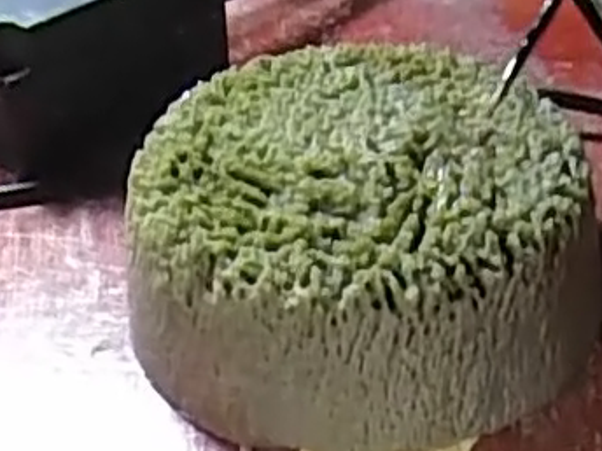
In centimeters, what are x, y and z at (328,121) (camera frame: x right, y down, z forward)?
(0.6, -2.4, 24.8)

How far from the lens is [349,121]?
0.248m

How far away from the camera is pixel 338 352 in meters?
0.214

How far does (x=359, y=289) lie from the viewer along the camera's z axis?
0.687 ft

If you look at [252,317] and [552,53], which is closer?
[252,317]

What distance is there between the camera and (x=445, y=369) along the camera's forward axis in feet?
0.714

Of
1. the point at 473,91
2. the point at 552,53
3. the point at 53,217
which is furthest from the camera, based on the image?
the point at 552,53

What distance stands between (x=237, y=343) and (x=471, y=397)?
0.049 m

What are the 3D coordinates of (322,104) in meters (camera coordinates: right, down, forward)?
(0.005, -0.029, 0.255)

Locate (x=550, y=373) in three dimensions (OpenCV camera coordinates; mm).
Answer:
(53, 31, 232)

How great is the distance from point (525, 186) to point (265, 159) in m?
0.057

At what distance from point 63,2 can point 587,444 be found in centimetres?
18.1

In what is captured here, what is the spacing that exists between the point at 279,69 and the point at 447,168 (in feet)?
0.188

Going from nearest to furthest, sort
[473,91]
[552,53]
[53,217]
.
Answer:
1. [473,91]
2. [53,217]
3. [552,53]

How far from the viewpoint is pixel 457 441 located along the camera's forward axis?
0.228m

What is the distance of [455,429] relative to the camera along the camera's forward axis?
0.225 m

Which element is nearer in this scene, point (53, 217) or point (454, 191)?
point (454, 191)

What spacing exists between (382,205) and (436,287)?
23mm

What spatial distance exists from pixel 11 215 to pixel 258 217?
0.109 meters

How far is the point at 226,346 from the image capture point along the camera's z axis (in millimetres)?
222

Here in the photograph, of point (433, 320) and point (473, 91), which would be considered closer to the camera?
point (433, 320)

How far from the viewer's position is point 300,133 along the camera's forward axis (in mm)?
247

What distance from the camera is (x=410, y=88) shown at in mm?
260
